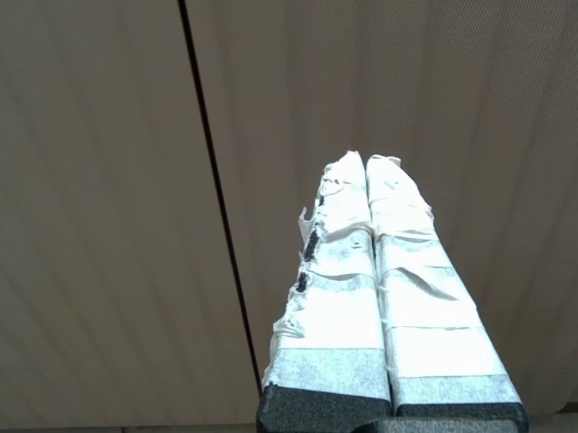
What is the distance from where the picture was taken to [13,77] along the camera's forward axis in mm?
339

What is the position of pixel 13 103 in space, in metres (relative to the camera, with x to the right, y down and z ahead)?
(-0.187, -0.078, 0.353)

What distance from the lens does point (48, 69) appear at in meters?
0.334

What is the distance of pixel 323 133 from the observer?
36.2cm

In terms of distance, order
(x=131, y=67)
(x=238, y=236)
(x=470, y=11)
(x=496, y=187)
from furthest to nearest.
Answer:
(x=238, y=236) > (x=496, y=187) > (x=131, y=67) > (x=470, y=11)

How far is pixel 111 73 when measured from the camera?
334mm

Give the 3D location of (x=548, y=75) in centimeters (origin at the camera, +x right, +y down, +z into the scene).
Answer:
(17.4, -9.5, 32.3)

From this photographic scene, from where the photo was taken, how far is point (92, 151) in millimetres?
379

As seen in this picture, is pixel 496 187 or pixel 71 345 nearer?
pixel 496 187

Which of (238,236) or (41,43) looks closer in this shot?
(41,43)

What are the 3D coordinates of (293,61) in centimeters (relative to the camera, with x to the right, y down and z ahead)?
(0.4, -10.1, 32.4)

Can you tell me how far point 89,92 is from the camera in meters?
0.345

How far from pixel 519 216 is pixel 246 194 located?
23.0 centimetres

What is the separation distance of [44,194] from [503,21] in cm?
36.0

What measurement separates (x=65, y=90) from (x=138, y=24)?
0.075 m

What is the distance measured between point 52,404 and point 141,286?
310 mm

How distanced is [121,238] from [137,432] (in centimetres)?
40.8

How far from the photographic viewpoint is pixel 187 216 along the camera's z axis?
42.3 centimetres

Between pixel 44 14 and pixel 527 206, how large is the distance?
14.84 inches

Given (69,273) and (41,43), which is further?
(69,273)

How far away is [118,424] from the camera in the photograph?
71.8 centimetres

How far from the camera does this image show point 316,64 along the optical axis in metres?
0.325

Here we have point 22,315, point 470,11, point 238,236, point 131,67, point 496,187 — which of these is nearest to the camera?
point 470,11
